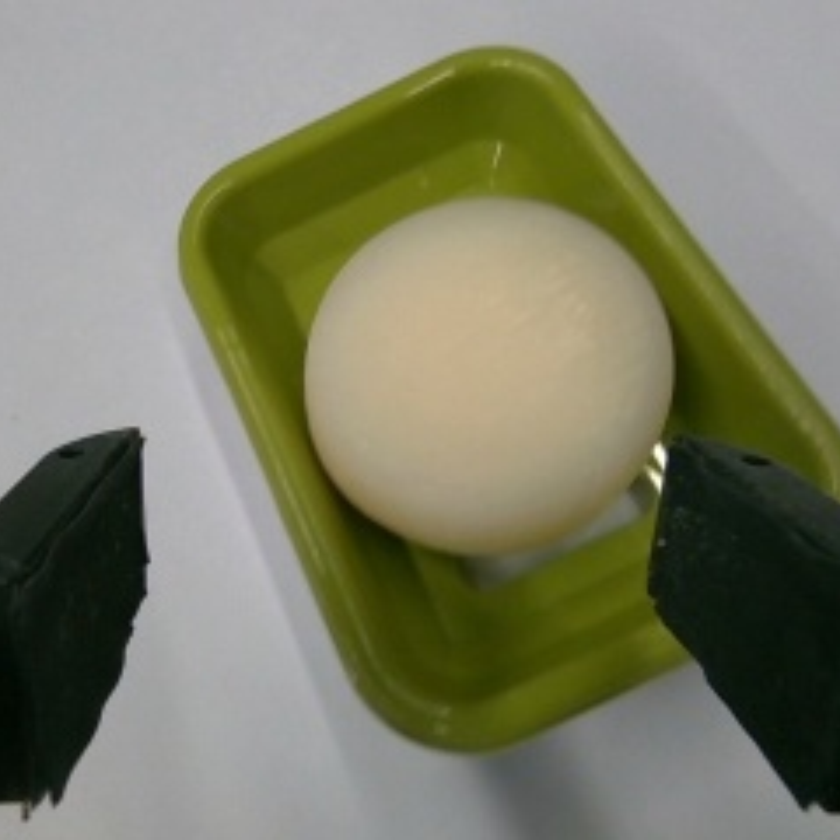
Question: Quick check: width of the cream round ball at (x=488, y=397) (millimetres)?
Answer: Just about 65 millimetres.

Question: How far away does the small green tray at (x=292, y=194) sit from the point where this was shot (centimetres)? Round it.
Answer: It's roughly 17 centimetres from the lens.

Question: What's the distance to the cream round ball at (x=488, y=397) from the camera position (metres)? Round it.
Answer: 0.13 metres from the camera.

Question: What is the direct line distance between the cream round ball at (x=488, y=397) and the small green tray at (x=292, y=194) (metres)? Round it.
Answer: About 0.07 metres, straight-line.

